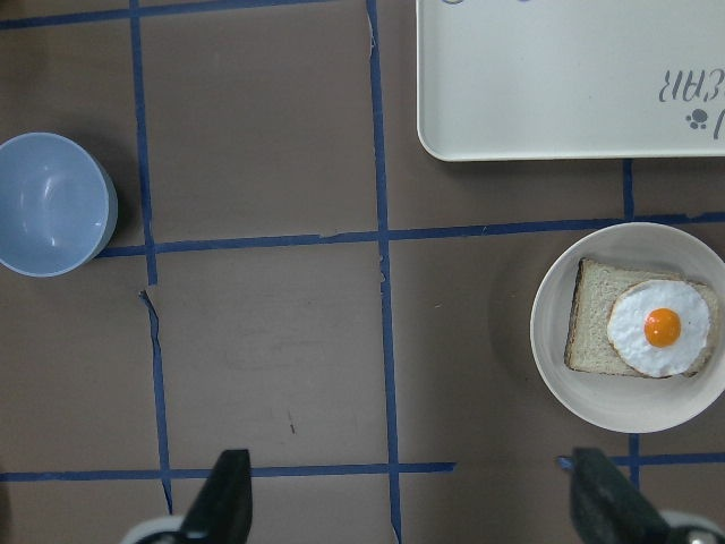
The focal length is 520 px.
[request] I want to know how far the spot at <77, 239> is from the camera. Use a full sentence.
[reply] The spot at <77, 239> sits 21 in from the camera.
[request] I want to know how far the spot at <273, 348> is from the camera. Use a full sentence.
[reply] The spot at <273, 348> sits 21 in from the camera.
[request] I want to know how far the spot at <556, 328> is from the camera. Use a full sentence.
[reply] The spot at <556, 328> sits 20 in from the camera.
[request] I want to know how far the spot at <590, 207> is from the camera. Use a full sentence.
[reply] The spot at <590, 207> sits 20 in from the camera.
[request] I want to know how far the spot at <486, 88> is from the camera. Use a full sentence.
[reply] The spot at <486, 88> sits 20 in from the camera.
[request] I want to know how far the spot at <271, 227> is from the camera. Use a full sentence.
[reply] The spot at <271, 227> sits 21 in from the camera.
